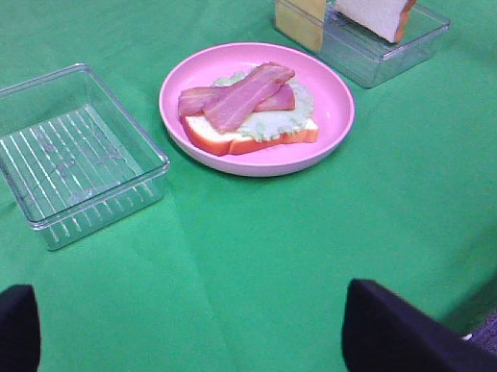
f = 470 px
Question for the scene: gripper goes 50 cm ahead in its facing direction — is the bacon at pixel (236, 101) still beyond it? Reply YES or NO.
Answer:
NO
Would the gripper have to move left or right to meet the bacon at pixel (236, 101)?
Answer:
Right
